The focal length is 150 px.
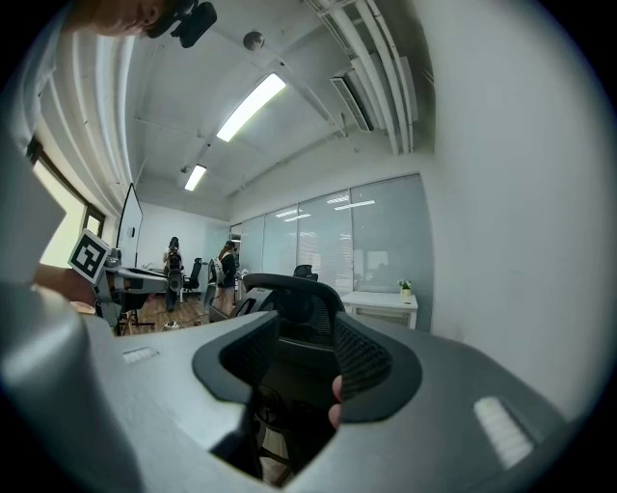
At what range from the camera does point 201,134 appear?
1.854m

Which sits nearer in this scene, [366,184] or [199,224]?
[366,184]

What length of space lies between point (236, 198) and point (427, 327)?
5513 millimetres

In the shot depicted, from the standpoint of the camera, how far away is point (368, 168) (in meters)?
1.990

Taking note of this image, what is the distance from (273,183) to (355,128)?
2.142m

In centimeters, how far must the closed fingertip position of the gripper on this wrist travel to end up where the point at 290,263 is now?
266.7

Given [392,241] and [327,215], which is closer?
[392,241]

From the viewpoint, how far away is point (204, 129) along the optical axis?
5.833 feet

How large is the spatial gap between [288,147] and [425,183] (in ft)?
7.757

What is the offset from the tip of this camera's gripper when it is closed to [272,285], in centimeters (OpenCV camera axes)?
(-6.9, 4.1, 20.4)

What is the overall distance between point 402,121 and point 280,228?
268.2cm

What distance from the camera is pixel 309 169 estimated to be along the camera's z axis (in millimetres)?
2691

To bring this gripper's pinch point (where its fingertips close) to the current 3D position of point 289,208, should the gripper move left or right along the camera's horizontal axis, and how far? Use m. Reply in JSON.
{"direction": "left", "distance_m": 0.342}

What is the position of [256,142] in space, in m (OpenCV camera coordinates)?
(-0.919, -1.869, 2.305)

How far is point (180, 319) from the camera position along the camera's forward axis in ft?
6.230

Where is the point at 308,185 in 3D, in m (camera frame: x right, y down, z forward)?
(0.024, -1.104, 2.674)

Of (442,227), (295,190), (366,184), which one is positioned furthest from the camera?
(295,190)

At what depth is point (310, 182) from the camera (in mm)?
2647

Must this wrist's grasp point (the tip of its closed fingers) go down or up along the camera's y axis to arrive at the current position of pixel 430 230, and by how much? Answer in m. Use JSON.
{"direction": "up", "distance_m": 0.204}

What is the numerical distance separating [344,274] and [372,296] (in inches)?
22.36

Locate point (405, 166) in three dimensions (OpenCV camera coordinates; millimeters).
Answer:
(1365, -1068, 1659)

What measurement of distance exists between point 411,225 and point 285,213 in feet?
7.405

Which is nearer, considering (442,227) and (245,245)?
(442,227)

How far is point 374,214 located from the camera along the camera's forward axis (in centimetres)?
190.6

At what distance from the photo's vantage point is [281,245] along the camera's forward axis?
2.940m

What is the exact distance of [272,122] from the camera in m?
1.923

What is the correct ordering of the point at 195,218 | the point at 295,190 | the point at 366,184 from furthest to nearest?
the point at 195,218
the point at 295,190
the point at 366,184
